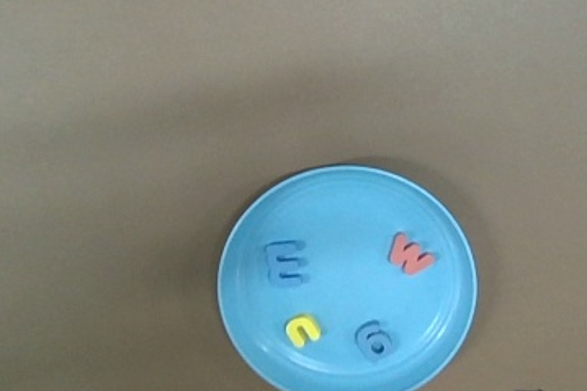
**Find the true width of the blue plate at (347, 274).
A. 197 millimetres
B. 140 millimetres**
A

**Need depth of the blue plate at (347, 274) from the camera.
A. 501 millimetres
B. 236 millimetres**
A

